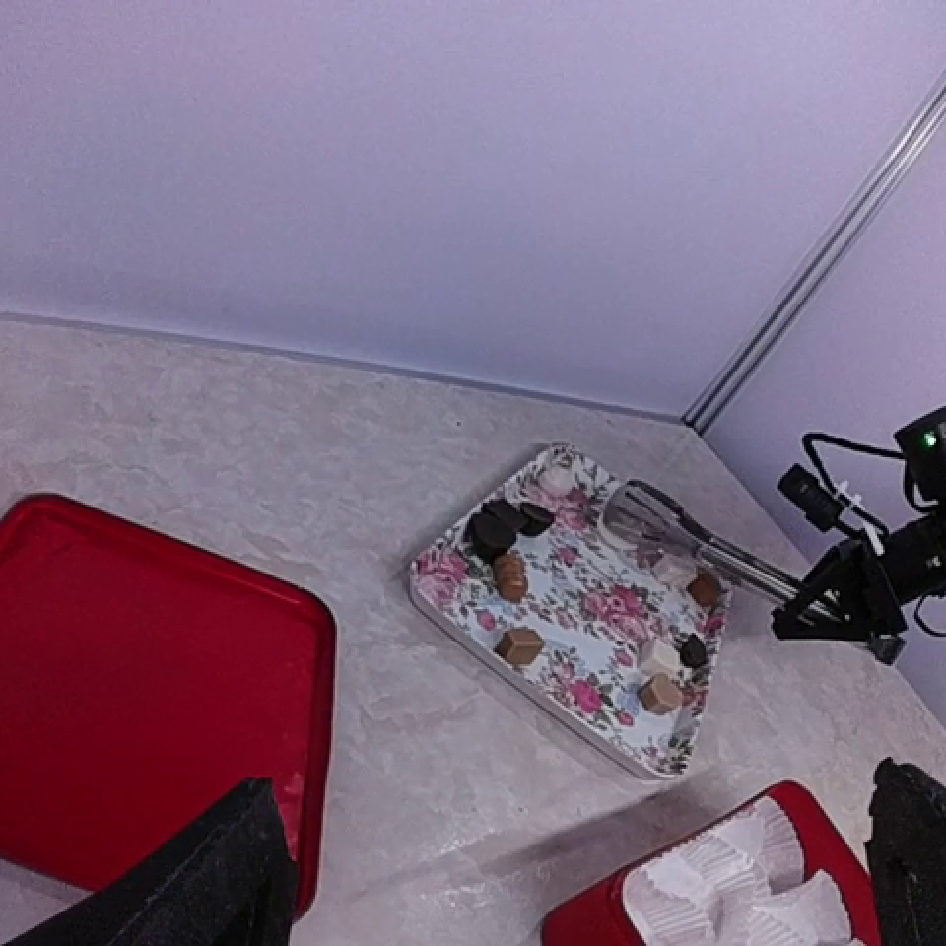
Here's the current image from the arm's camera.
Query: How far back from the lens is the floral tray at [596, 602]?
A: 170 mm
B: 98 mm
C: 511 mm
D: 295 mm
Result: C
Query: Do you need to move left to be aligned with the floral tray at [596, 602]?
A: No
B: Yes
Result: A
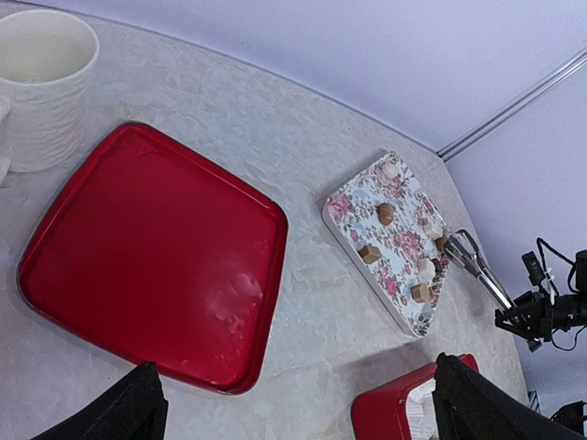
Query: How far back from the lens is the white ribbed mug at [49, 48]?
A: 174 mm
B: 61 mm
C: 103 mm
D: 293 mm
Result: A
Query: Do you need to move left to be aligned with the floral tray at [349, 214]?
A: Yes
B: No
Result: B
